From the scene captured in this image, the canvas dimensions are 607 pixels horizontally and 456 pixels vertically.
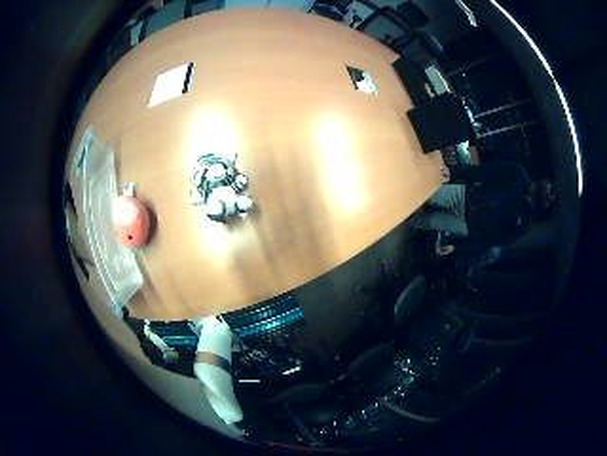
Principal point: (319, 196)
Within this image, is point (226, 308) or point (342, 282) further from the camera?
point (342, 282)

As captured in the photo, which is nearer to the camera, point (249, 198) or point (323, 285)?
point (249, 198)

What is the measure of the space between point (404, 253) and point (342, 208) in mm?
1915

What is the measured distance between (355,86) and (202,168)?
64.7 cm

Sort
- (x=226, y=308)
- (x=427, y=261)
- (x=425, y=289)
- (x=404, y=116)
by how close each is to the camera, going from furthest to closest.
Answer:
(x=427, y=261) → (x=425, y=289) → (x=404, y=116) → (x=226, y=308)

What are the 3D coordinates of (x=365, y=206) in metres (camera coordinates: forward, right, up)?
(0.476, 0.151, -0.038)

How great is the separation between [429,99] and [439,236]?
1.350 metres

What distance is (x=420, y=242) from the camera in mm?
1913

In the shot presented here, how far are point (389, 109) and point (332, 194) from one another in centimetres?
57.5

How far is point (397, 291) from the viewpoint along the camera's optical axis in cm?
97.1

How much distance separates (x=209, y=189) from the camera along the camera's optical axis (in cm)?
23.4

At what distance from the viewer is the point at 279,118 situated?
366mm

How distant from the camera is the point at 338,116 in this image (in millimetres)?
460

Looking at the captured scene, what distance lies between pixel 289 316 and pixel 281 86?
2.416ft

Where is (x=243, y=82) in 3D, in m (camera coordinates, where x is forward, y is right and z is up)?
(0.320, -0.235, 0.340)

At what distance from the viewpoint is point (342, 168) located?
44.6cm

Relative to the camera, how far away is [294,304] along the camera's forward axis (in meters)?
0.372

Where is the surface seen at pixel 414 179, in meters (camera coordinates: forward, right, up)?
(0.642, 0.475, 0.080)

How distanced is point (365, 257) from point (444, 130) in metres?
1.358

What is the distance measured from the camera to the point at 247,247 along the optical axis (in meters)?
0.308

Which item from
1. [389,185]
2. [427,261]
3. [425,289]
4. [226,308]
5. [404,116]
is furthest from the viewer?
[427,261]

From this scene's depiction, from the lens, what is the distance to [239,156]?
315 mm

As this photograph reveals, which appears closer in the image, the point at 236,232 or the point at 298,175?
the point at 236,232
